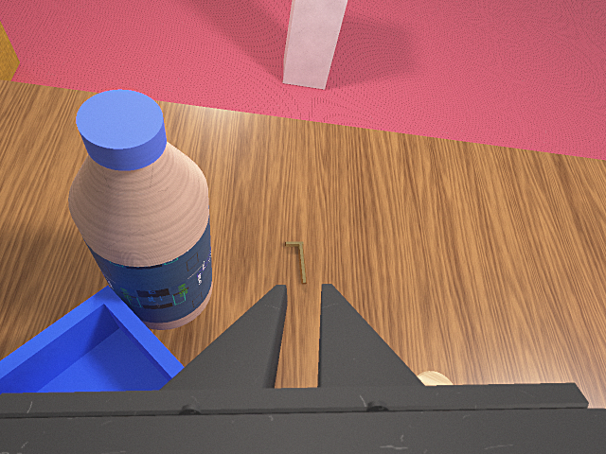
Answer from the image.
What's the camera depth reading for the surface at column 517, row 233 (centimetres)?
38.3

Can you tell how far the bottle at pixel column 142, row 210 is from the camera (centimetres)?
18.8

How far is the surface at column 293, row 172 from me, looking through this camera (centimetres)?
37.7

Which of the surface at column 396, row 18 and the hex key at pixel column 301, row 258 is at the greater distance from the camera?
surface at column 396, row 18

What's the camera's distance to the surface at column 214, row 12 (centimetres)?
171.0

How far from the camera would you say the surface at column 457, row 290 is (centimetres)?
34.4

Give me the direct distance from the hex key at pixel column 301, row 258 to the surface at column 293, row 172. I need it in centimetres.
8.4

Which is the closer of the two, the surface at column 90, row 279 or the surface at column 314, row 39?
surface at column 90, row 279

